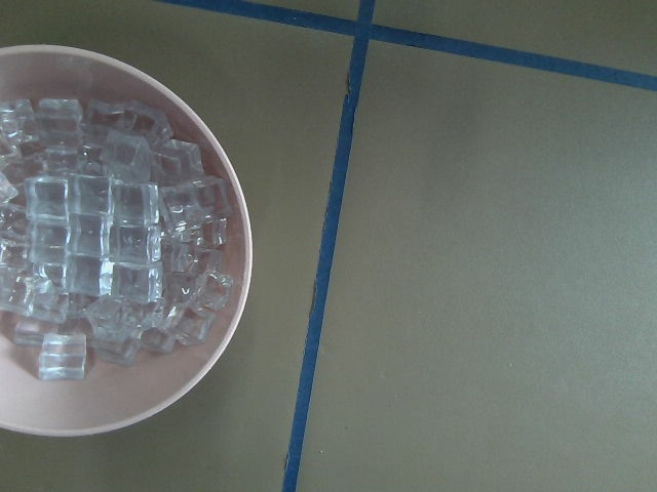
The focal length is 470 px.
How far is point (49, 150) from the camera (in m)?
0.28
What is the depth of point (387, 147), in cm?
33.7
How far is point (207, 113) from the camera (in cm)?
32.9
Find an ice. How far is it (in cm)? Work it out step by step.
Position in the image: (63, 358)
Edge pixels: (62, 334), (62, 378)
Apparent span = 378 - 334 = 44 px
Actual span ~ 2.7 cm
Distance = focal length * actual span / apparent span = 470 * 2.7 / 44 = 28.8 cm
